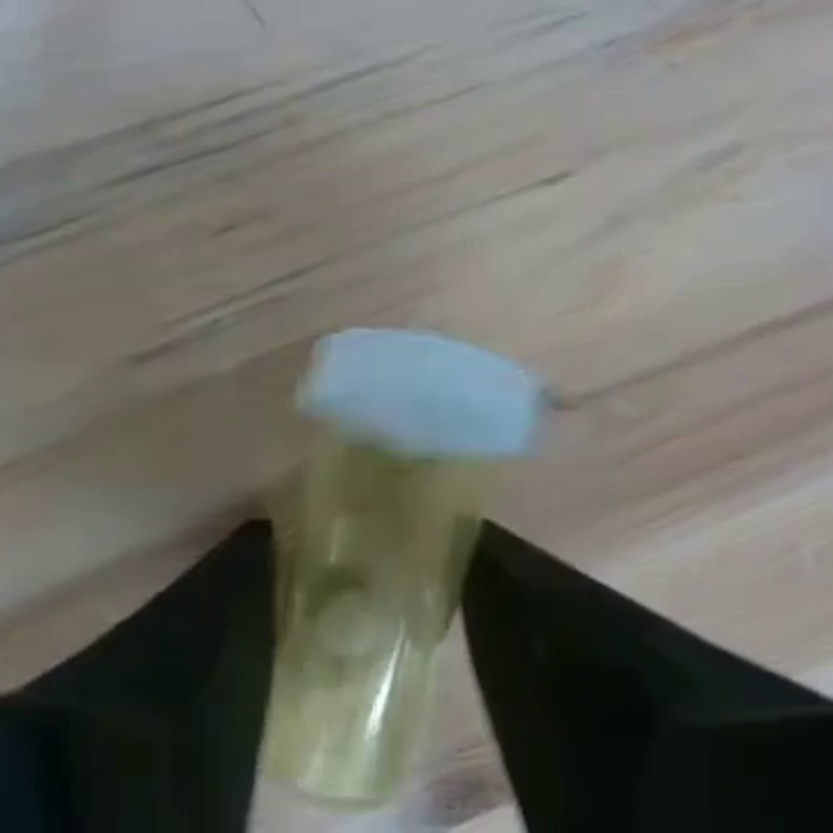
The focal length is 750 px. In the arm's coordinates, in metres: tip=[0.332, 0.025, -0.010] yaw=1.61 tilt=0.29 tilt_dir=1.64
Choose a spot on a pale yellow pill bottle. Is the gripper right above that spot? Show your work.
Pale yellow pill bottle: pixel (376, 581)
Where the gripper would land: (375, 556)
Offset right in the image ≈ -0.004 m
Offset up in the image ≈ 0.002 m
Image right, in the arm's axes = (cos(yaw), sin(yaw)) = (cos(1.61), sin(1.61)) = (-0.039, 0.999)
Image up, in the arm's axes = (-sin(yaw), cos(yaw)) = (-0.999, -0.039)
Move = offset right × image right + offset up × image up = -0.004 × (-0.039, 0.999) + 0.002 × (-0.999, -0.039) = (-0.002, -0.004) m
Target = tip + move = (0.332, 0.025) + (-0.002, -0.004) = (0.330, 0.021) m
Length of the move = √((-0.002)² + (-0.004)²) = 0.004 m
Lined up (within 0.02 m)? 0.004 < 0.02, so yes
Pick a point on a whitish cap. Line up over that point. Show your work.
Whitish cap: pixel (422, 392)
Where the gripper would land: (375, 556)
Offset right in the image ≈ 0.002 m
Offset up in the image ≈ 0.027 m
Image right, in the arm's axes = (cos(yaw), sin(yaw)) = (cos(1.61), sin(1.61)) = (-0.039, 0.999)
Image up, in the arm's axes = (-sin(yaw), cos(yaw)) = (-0.999, -0.039)
Move = offset right × image right + offset up × image up = 0.002 × (-0.039, 0.999) + 0.027 × (-0.999, -0.039) = (-0.027, 0.001) m
Target = tip + move = (0.332, 0.025) + (-0.027, 0.001) = (0.305, 0.026) m
Length of the move = √((-0.027)² + 0.001²) = 0.027 m
Lined up before the move (within 0.02 m)? 0.027 ≥ 0.02, so no
